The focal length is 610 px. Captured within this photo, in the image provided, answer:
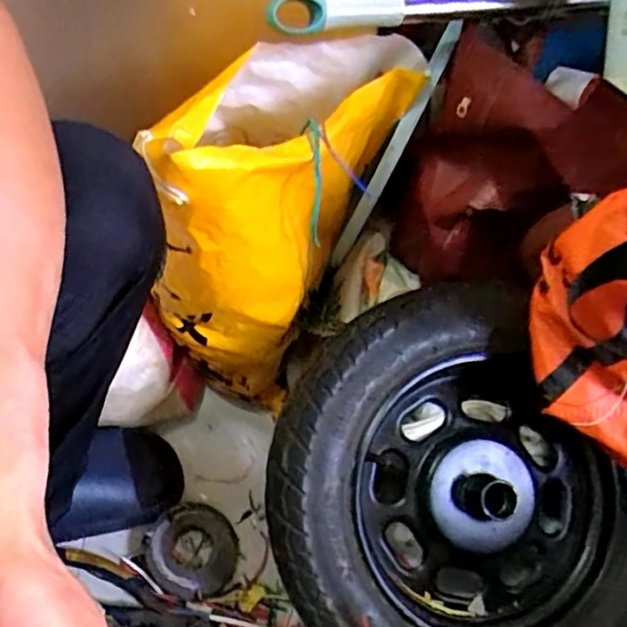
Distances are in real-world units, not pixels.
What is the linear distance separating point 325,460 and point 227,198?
0.780ft

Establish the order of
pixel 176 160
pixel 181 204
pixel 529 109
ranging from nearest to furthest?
pixel 176 160 < pixel 181 204 < pixel 529 109

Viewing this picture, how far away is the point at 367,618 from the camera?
1.742 ft

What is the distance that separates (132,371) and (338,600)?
304 mm

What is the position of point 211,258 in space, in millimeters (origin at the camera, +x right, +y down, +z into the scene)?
(-88, -46, 512)

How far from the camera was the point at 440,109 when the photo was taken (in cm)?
62.1

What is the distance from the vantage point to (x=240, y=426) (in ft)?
2.406

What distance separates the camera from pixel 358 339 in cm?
56.3

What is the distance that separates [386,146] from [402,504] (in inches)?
13.61

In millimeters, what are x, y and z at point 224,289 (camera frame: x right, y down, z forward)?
(-83, -21, 552)

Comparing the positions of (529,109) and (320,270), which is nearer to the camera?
(529,109)

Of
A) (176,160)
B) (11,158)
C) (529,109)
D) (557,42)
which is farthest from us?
(557,42)

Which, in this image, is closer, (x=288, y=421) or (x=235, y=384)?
(x=288, y=421)

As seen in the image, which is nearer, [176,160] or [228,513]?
[176,160]

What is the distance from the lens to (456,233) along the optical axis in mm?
651

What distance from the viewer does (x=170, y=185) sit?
1.425ft

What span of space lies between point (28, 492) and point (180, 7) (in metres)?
0.465

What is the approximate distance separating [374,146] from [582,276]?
235 millimetres

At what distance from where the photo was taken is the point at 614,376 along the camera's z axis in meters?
0.559

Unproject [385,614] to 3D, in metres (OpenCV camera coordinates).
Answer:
(0.059, 0.263, 0.543)

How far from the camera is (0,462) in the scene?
237 millimetres

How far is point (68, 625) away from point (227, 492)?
0.479 metres

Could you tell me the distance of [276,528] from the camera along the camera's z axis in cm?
53.6
